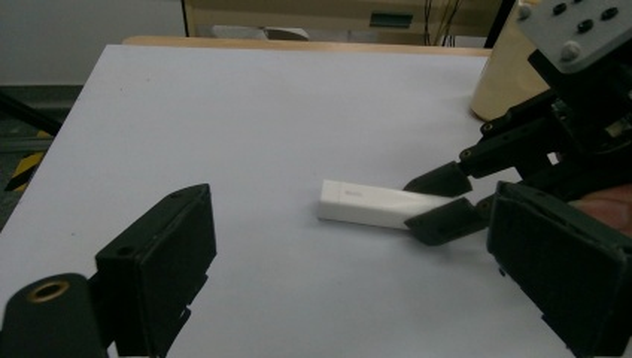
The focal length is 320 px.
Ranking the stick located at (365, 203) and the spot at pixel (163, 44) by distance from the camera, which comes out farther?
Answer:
the spot at pixel (163, 44)
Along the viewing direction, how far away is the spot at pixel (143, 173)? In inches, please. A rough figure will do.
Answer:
9in
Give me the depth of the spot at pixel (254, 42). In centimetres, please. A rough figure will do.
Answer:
49cm
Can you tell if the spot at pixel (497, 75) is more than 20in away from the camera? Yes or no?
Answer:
no
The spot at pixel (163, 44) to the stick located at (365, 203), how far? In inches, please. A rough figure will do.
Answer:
15in
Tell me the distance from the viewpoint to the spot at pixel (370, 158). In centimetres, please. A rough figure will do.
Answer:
27cm
